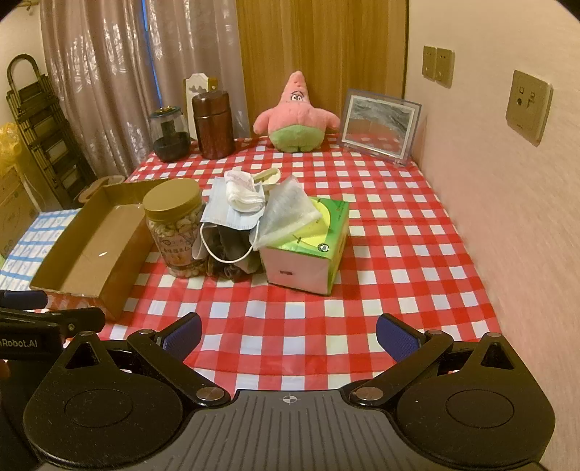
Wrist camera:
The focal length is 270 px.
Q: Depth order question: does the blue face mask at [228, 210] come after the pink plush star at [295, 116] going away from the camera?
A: nope
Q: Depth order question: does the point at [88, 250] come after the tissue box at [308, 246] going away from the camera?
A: yep
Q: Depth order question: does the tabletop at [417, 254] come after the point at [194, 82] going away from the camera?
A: nope
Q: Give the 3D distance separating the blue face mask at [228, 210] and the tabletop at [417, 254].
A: My estimate is 31.3cm.
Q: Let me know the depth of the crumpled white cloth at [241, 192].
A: The depth is 38.3cm.
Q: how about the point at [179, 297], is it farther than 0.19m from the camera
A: yep
